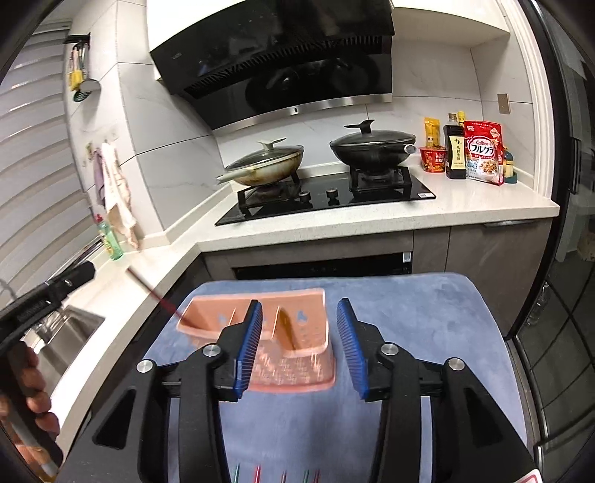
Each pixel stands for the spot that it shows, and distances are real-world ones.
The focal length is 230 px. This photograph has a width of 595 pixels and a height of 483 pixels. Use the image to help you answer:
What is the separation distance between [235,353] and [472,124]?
1047 millimetres

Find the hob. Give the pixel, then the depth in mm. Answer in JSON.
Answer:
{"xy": [327, 197], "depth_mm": 735}

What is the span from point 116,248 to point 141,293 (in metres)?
0.501

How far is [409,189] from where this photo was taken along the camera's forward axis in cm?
69.7

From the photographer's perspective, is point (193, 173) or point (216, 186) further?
point (216, 186)

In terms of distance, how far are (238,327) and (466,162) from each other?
1000 millimetres

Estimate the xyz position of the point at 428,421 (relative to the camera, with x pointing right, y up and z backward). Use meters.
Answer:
(0.170, -0.226, -0.202)

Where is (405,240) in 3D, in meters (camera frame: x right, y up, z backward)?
(0.303, 0.028, -0.612)

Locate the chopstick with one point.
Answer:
(160, 299)

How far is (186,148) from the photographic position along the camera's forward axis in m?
0.861

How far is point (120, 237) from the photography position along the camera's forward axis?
0.802 meters

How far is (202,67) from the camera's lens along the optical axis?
61.3 centimetres

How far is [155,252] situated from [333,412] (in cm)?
79.0

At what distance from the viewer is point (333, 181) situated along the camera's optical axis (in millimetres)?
942

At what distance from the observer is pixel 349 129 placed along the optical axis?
3.223 feet

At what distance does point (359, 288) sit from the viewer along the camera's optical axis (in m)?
0.464

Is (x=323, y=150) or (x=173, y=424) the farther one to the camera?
(x=323, y=150)

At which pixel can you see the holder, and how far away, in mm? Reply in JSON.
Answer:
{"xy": [298, 319], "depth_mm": 295}

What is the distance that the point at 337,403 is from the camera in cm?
26.7
